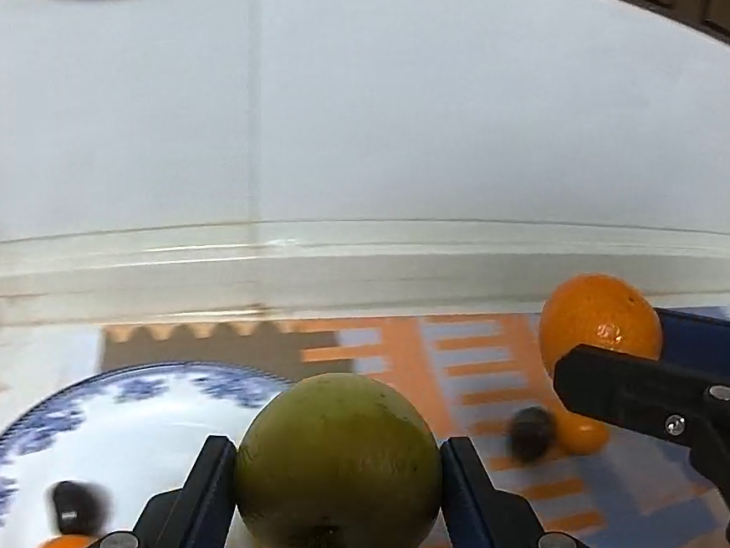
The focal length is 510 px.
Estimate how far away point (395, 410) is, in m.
0.113
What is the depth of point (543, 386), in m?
0.316
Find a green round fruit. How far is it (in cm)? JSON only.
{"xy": [337, 473], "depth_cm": 10.0}
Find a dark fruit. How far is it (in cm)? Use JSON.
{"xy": [532, 433], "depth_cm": 25.3}
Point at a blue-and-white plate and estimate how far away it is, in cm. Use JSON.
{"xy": [143, 398], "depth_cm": 27.5}
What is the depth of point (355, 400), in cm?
11.2
